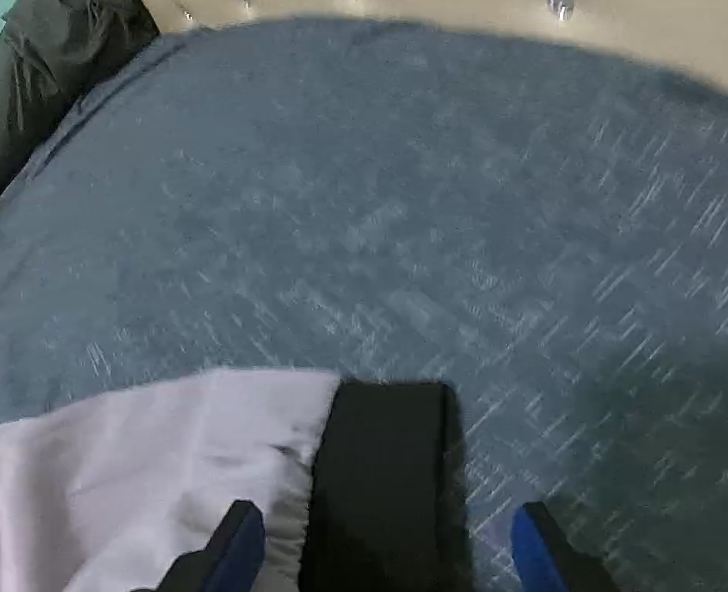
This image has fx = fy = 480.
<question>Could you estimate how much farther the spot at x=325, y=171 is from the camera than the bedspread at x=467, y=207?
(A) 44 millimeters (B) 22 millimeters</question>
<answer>A</answer>
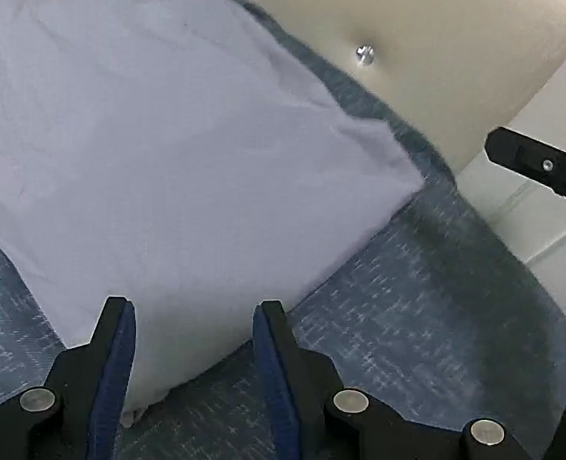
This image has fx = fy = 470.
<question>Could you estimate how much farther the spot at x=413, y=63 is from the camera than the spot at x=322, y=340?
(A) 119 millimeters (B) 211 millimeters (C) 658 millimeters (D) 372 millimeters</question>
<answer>A</answer>
